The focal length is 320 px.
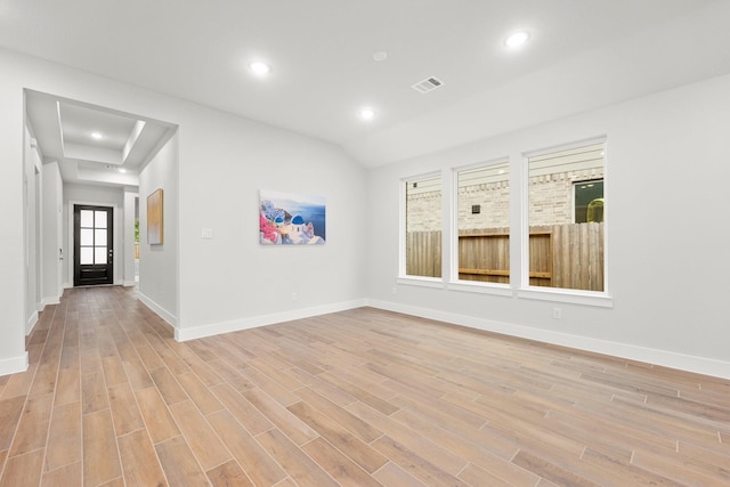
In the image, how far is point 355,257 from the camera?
5820 millimetres

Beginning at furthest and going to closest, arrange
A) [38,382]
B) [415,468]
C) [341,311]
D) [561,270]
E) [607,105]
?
[341,311] → [561,270] → [607,105] → [38,382] → [415,468]

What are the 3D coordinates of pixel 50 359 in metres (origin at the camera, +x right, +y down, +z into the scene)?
(-3.09, 1.14, 3.14)

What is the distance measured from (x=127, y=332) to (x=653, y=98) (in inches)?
256

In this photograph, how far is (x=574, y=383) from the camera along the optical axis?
264cm

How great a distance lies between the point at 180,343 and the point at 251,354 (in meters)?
0.98

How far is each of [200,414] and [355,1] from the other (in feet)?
10.1

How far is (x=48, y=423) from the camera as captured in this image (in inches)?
80.2

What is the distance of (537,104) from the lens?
142 inches

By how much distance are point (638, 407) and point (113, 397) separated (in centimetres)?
382

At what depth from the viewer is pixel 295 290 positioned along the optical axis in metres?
4.91

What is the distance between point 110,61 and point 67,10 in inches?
26.1

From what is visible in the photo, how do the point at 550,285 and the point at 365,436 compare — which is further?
the point at 550,285

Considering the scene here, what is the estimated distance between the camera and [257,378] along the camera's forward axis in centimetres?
276

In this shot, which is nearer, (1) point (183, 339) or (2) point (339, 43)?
(2) point (339, 43)

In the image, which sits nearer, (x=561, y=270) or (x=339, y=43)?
(x=339, y=43)

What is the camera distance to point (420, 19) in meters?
2.49

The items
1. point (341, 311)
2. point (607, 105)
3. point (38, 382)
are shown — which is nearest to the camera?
point (38, 382)

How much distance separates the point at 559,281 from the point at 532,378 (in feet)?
7.62

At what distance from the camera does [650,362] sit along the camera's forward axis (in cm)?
308

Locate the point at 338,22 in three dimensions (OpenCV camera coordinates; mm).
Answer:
(-211, -1746, 2523)

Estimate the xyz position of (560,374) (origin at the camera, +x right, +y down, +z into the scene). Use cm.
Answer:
(172, 116, 282)

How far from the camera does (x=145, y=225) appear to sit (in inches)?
239
